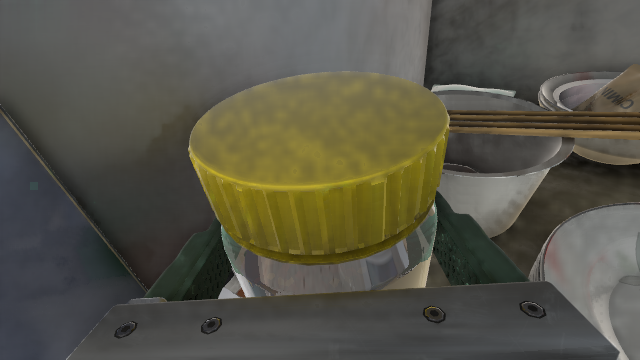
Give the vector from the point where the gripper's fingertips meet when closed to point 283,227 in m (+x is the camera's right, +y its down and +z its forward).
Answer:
(-0.016, -0.004, -0.079)

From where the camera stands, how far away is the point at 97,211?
0.12 meters

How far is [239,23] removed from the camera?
0.16 meters

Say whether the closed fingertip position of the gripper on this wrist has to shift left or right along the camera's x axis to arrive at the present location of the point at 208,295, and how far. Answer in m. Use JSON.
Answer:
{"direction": "left", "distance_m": 0.048}

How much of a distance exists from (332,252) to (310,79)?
0.09 m

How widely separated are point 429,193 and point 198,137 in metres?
0.08

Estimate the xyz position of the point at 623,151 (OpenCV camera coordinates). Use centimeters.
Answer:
(30.8, -2.9, 30.1)

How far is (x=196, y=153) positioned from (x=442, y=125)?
3.01 inches

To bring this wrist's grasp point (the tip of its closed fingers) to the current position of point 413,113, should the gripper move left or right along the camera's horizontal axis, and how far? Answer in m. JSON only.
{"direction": "right", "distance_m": 0.026}

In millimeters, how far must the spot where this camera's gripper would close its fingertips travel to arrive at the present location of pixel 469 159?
269

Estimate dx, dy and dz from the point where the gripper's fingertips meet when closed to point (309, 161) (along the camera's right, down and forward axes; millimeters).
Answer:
(-8, -23, -81)

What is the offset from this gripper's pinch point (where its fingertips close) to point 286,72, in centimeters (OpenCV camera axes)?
(-2.8, -9.1, 4.0)

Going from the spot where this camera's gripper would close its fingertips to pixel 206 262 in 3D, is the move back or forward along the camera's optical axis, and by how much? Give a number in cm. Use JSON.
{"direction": "back", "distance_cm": 4.7}

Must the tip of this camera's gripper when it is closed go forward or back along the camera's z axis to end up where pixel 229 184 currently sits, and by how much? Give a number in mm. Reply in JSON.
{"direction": "back", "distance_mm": 82}

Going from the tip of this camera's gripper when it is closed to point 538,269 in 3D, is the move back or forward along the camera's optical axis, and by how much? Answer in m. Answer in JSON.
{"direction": "forward", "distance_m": 0.029}

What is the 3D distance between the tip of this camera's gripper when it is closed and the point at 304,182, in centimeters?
9.1

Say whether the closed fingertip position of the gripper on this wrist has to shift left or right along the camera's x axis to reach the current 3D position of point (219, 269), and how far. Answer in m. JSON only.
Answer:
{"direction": "left", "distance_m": 0.048}

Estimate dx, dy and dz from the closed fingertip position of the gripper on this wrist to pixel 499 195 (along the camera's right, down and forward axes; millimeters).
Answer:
(135, -6, 68)

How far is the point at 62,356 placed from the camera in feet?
0.34

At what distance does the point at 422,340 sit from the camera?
0.06 metres
